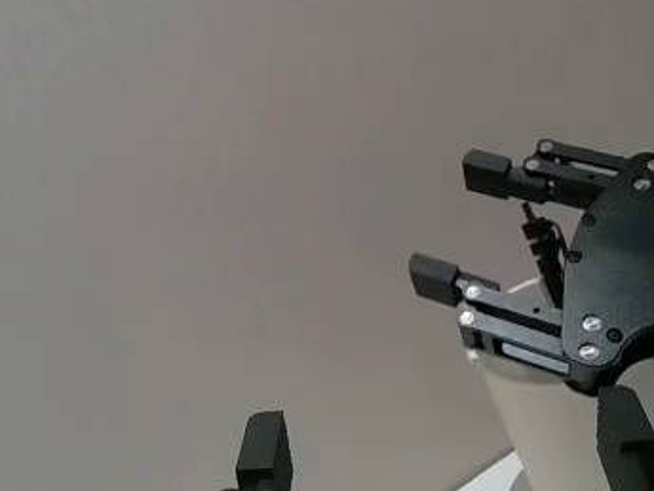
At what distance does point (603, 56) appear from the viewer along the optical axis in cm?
38.7

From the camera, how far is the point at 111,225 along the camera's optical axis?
304 mm

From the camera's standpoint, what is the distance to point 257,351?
339 mm

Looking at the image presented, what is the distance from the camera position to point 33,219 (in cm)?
29.2

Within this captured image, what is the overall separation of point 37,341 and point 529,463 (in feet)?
0.66

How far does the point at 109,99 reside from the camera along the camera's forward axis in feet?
0.96

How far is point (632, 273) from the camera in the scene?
0.721ft

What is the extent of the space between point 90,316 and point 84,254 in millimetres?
25

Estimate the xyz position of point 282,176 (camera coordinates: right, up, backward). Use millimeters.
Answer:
(-19, 31, -329)

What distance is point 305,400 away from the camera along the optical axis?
35.4 centimetres

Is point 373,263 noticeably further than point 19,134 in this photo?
Yes

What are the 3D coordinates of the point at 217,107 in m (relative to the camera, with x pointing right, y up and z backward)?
(-0.044, 0.057, -0.311)

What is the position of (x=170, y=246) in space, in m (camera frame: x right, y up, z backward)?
(-0.063, 0.000, -0.315)

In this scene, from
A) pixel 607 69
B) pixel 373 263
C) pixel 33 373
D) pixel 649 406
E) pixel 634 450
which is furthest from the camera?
pixel 607 69

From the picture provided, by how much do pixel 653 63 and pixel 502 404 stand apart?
22.9 centimetres

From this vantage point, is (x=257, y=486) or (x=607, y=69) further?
(x=607, y=69)

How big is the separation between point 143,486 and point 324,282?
0.368ft

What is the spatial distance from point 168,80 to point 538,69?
18.7 centimetres

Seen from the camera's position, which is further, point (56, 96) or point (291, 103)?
point (291, 103)

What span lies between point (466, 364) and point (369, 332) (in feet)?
0.20

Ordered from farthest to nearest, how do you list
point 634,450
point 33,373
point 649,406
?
point 33,373, point 649,406, point 634,450

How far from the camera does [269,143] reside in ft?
1.06

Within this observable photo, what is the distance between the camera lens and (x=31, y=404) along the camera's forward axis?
30.6 cm
